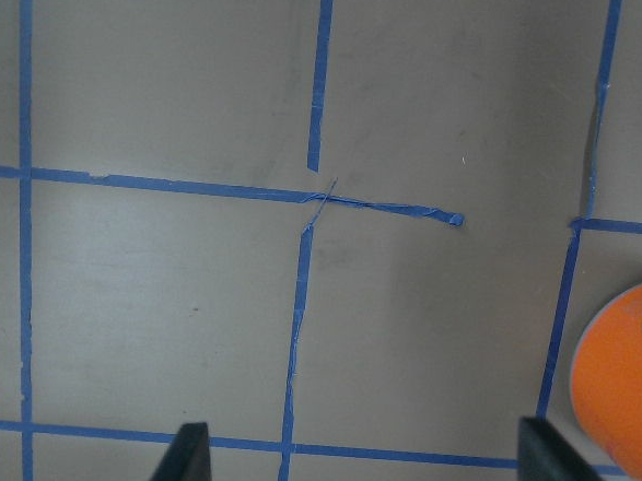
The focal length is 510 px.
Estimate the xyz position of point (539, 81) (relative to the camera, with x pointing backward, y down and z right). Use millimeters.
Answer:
(-428, -134, 184)

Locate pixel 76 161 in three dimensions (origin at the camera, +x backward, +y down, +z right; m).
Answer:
(-0.432, -0.067, -0.208)

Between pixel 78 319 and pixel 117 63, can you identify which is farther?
pixel 78 319

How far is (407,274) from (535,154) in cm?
15.1

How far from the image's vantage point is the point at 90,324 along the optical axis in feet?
1.489

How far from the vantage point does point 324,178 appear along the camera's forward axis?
437mm

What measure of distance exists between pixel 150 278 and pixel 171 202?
0.230ft

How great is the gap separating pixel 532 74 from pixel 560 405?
0.988 feet

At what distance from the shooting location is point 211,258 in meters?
0.447

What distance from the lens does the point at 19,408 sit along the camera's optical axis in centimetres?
46.5

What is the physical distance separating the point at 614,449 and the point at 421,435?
6.27 inches

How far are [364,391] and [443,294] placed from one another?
11.6cm

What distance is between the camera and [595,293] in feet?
1.500

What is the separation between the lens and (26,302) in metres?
0.450

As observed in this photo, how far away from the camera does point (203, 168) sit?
17.11 inches

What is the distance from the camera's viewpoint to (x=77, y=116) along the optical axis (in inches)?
16.78

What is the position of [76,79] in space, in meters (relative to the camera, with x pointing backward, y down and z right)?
(-0.422, -0.134, -0.203)

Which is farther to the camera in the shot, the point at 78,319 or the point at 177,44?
the point at 78,319

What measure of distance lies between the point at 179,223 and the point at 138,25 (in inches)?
6.48

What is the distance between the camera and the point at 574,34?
422 millimetres

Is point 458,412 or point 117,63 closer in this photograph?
point 117,63
